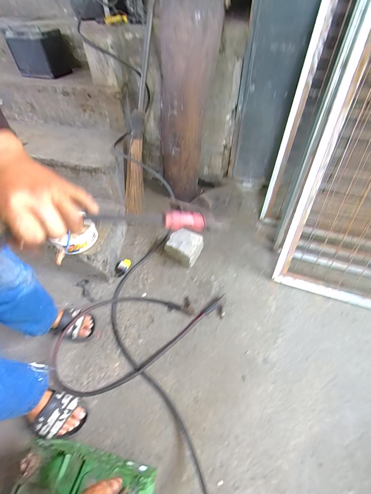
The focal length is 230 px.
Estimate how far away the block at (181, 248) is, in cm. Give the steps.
Edges: (198, 233), (180, 265)
Real size ≈ 17.7 cm
Size in pixels = √((198 - 180)² + (265 - 233)²) = 37 px
Depth = focal length · real size / size in pixels = 230 · 17.7 / 37 = 110.0 cm
